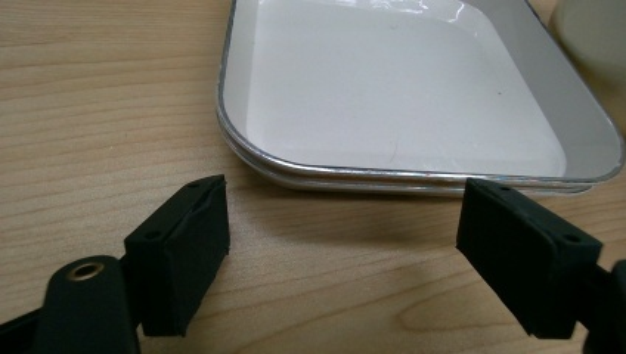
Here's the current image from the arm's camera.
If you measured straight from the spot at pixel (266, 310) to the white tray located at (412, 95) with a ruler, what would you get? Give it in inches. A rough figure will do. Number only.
4
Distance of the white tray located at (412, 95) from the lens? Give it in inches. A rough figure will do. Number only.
6
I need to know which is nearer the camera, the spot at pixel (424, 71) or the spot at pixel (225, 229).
spot at pixel (225, 229)
